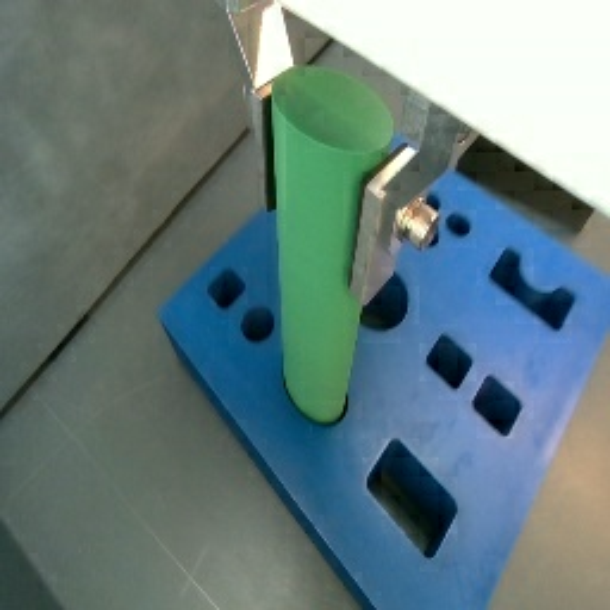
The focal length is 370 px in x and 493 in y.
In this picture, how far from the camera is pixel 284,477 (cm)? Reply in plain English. Pixel 284,477 sits 21.1 cm from the camera.
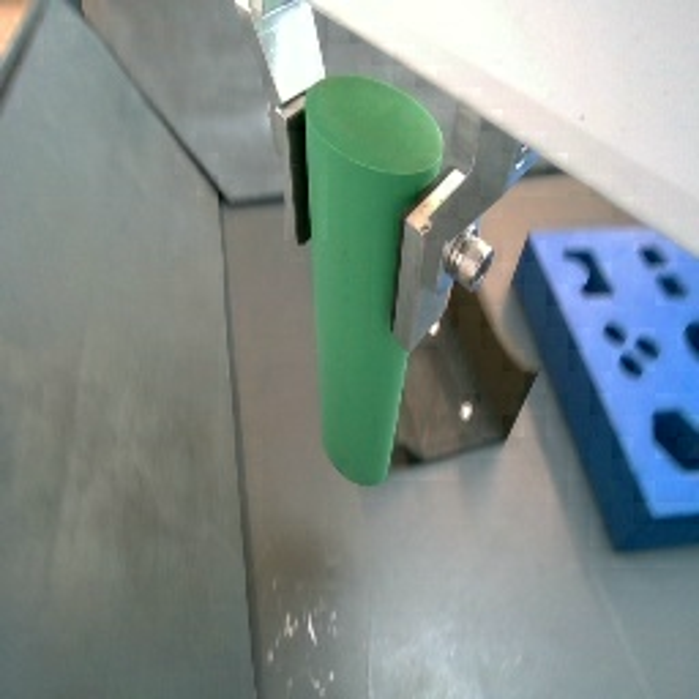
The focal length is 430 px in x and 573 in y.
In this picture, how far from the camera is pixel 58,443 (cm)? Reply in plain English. Pixel 58,443 sits 23.8 cm from the camera.
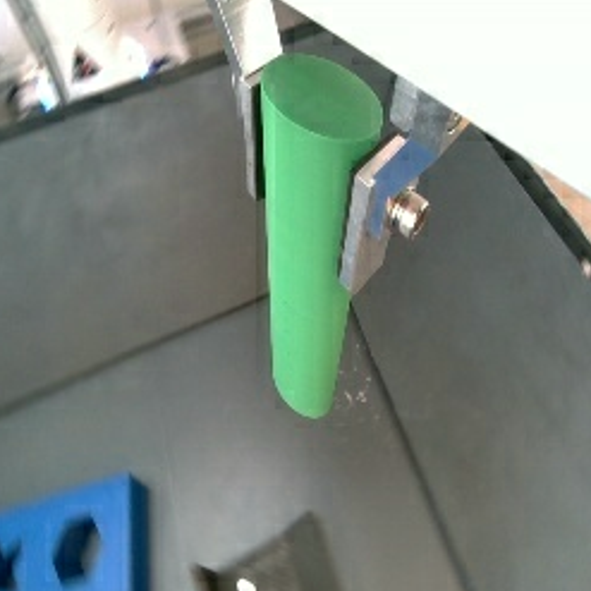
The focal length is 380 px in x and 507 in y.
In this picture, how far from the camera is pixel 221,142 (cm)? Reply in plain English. Pixel 221,142 sits 43.3 cm from the camera.
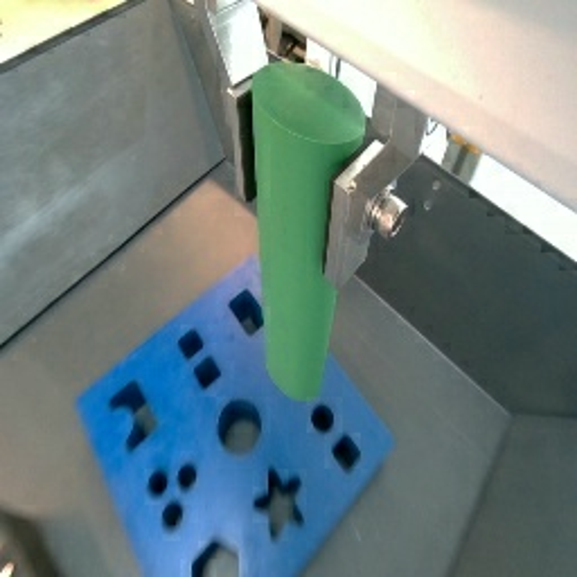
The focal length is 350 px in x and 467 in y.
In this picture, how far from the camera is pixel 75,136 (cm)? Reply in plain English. Pixel 75,136 sits 46.7 cm from the camera.
